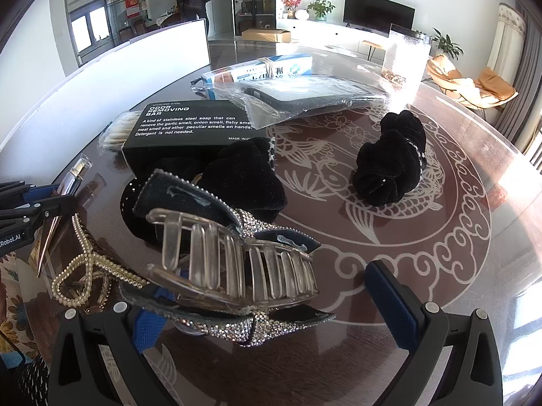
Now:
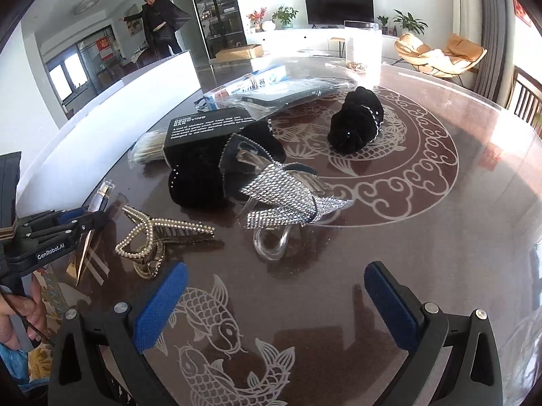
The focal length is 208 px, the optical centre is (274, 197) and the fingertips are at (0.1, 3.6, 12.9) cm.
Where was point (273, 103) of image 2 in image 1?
[286, 106]
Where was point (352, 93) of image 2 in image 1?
[393, 117]
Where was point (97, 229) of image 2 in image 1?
[64, 215]
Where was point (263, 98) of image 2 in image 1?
[274, 96]
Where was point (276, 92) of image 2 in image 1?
[294, 89]
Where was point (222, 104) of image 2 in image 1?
[220, 93]
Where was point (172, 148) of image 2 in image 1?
[133, 151]
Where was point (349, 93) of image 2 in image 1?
[389, 115]
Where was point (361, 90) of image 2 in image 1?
[408, 117]
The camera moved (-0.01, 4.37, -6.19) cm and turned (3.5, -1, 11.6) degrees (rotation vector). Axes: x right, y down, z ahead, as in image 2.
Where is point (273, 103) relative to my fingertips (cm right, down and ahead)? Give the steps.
In image 1: (286, 106)
Lens distortion: too large to triangulate
Estimated depth ≈ 22.4 cm
Right of the camera ≈ -0.1 cm
Down from the camera ≈ -10.9 cm
From the fingertips = (right, down, depth) − fingertips = (-0.1, -10.9, 22.4) − (0.1, 3.6, 12.9) = (-0.2, -14.5, 9.5) cm
Between the fingers? no
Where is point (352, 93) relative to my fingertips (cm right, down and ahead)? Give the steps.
In image 1: (393, 117)
Lens distortion: too large to triangulate
Estimated depth ≈ 22.2 cm
Right of the camera ≈ 9.6 cm
Down from the camera ≈ -12.9 cm
From the fingertips = (right, down, depth) − fingertips = (9.6, -12.9, 22.2) − (0.1, 3.6, 12.9) = (9.5, -16.5, 9.3) cm
Between the fingers? no
